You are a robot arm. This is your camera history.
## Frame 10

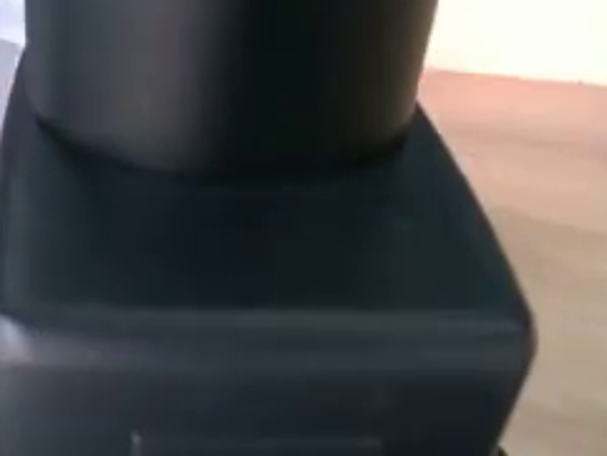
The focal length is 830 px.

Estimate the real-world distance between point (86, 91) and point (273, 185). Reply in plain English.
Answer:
Roughly 0.6 inches.
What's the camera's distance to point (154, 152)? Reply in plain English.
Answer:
Looks like 2.5 inches.
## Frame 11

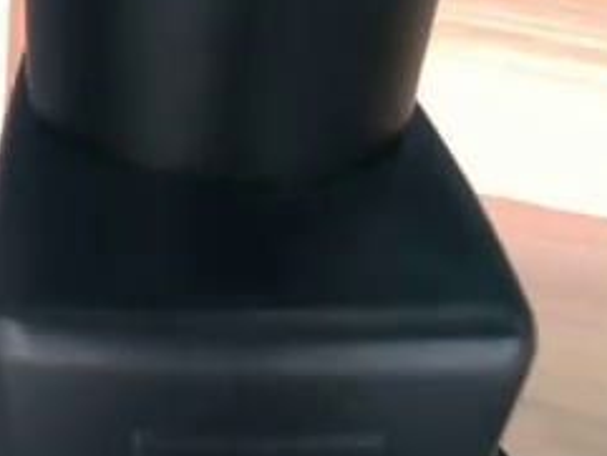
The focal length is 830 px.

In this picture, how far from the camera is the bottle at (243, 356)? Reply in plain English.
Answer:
Somewhere near 2.2 inches.
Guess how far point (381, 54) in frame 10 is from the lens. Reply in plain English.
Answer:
About 2.6 inches from the camera.
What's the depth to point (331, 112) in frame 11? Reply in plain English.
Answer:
I'd estimate 2.6 inches.
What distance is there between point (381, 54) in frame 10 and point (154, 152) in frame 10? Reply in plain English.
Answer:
approx 0.7 inches
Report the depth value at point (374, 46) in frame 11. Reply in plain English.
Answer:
Approximately 2.6 inches.
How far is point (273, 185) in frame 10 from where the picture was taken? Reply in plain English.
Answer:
Maybe 2.6 inches.
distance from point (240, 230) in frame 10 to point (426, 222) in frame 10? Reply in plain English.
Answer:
I'd say 0.6 inches.
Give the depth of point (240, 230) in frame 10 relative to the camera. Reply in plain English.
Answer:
Maybe 2.4 inches.
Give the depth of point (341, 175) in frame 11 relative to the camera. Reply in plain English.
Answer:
Approximately 2.7 inches.
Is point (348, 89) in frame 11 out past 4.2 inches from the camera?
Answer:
nope
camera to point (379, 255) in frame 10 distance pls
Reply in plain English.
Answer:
The depth is 2.4 inches.
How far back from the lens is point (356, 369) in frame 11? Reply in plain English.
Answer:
Point (356, 369) in frame 11 sits about 2.3 inches away.
